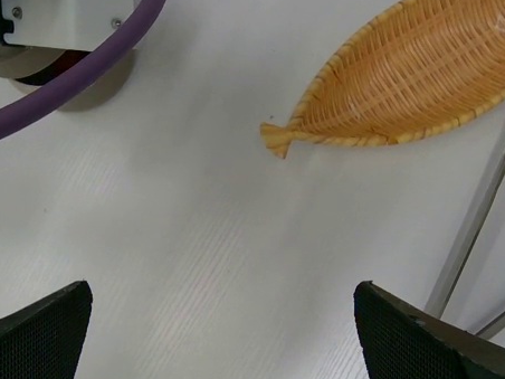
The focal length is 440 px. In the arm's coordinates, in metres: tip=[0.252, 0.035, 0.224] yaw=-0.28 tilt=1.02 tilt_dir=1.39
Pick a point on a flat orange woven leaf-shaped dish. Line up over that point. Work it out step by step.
Flat orange woven leaf-shaped dish: pixel (431, 62)
Going straight down, the gripper lands at: (262, 293)
Offset right in the image ≈ 0.136 m
Offset up in the image ≈ 0.183 m
Image right, in the arm's axes = (cos(yaw), sin(yaw)) = (cos(-0.28), sin(-0.28)) = (0.961, -0.276)
Image up, in the arm's axes = (-sin(yaw), cos(yaw)) = (0.276, 0.961)
Move = offset right × image right + offset up × image up = 0.136 × (0.961, -0.276) + 0.183 × (0.276, 0.961) = (0.181, 0.138) m
Goal = tip + move = (0.252, 0.035) + (0.181, 0.138) = (0.433, 0.173) m
Distance to move = √(0.181² + 0.138²) = 0.228 m
Lined up already (within 0.02 m)? 0.228 ≥ 0.02, so no
